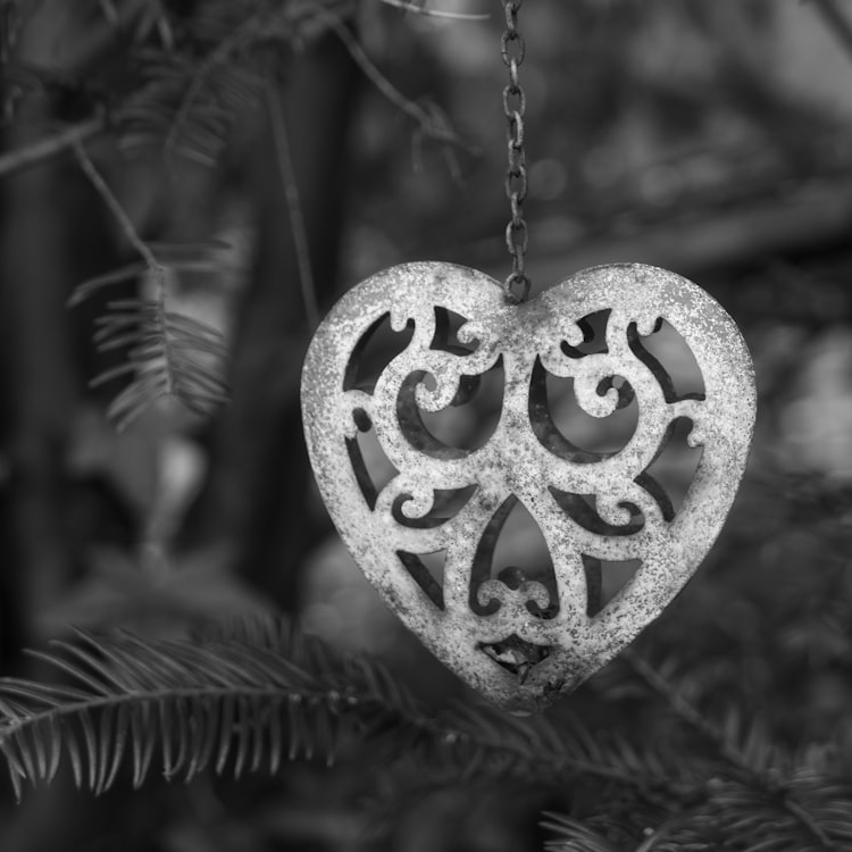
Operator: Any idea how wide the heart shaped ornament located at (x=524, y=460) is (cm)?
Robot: approx. 9.0 cm
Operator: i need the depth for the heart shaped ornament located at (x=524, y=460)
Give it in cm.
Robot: approx. 34.4 cm
